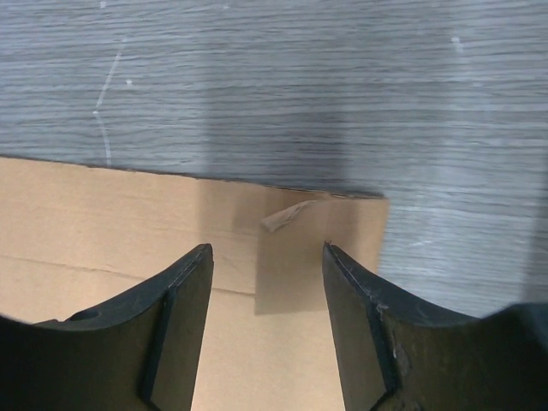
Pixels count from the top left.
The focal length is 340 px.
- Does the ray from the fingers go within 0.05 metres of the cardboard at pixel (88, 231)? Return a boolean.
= False
